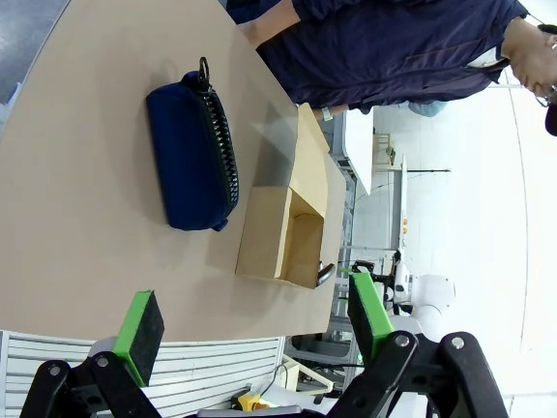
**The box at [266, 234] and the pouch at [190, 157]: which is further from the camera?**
The box

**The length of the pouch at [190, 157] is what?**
0.205 m

